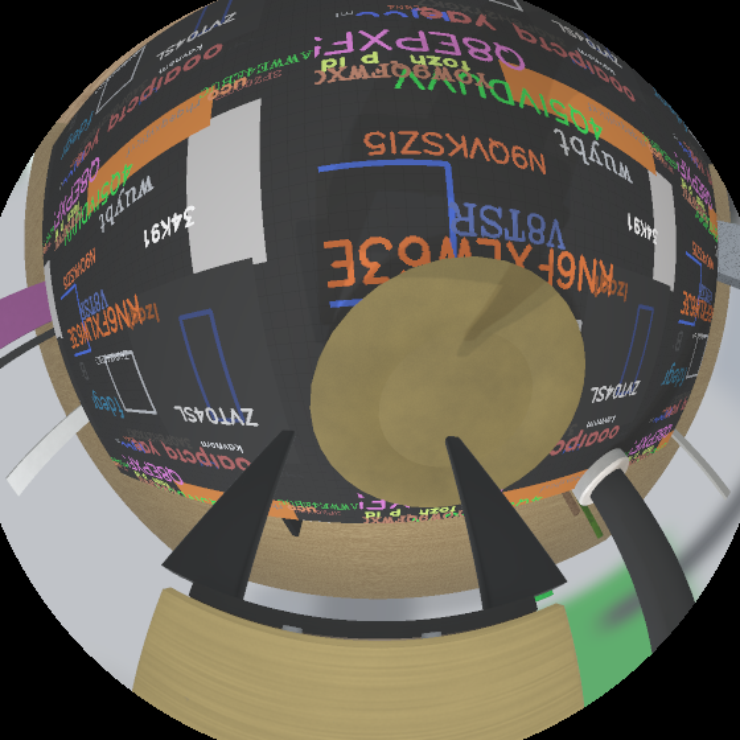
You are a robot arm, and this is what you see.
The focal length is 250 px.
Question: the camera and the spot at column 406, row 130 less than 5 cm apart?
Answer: No.

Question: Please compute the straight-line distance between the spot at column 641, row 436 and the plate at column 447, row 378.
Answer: 34.1 cm.

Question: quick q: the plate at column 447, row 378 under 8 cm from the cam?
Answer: No.

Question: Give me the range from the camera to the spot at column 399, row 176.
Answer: 10.6 cm.

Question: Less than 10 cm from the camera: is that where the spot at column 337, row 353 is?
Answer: No.

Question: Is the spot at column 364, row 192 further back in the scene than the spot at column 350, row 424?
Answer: No.

